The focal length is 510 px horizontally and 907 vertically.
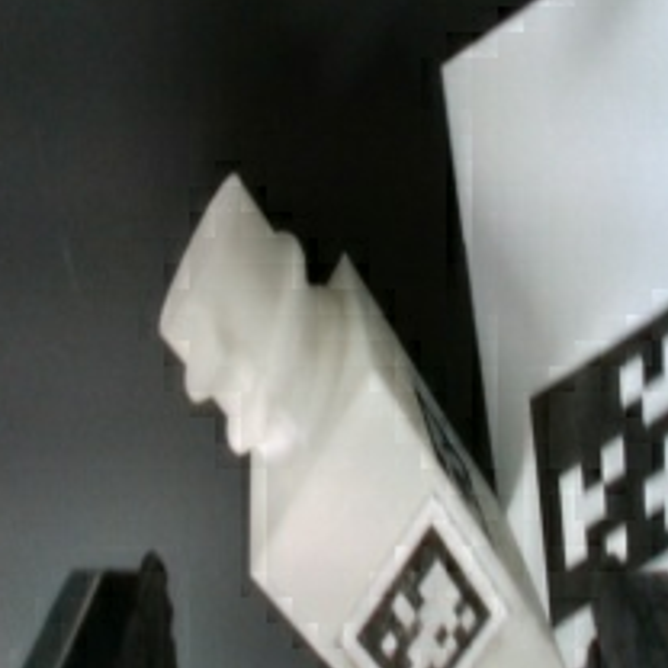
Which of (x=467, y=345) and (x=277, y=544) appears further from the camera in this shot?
(x=467, y=345)

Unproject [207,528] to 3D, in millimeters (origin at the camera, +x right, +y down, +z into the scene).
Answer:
(-30, 26, 120)

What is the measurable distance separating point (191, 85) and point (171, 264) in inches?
0.82

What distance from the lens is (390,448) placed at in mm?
87

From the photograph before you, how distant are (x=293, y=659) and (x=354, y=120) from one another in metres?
0.081

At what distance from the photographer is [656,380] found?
131 millimetres

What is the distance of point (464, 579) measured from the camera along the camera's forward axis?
97mm

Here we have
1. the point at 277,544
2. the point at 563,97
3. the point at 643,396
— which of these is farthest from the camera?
the point at 643,396

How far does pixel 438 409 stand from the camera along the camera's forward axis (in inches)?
4.73

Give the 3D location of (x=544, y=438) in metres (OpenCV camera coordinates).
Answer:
(0.054, 0.015, 0.130)

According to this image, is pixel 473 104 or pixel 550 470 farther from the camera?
pixel 550 470

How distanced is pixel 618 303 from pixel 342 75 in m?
0.076

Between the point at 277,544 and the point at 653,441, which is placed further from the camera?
the point at 653,441

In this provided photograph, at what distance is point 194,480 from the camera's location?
0.117 meters

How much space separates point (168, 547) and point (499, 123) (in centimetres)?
9.2

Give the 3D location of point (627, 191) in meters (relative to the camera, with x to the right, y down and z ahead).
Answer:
(0.068, -0.019, 0.117)

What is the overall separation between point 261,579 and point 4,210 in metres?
0.062

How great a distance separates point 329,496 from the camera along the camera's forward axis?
88 millimetres

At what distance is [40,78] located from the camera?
0.304 feet

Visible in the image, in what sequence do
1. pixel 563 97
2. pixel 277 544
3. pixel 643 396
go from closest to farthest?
pixel 277 544, pixel 563 97, pixel 643 396

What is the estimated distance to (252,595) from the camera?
12.7cm

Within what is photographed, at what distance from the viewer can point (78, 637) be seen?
2.68 inches

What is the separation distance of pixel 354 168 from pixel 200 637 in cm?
7.6
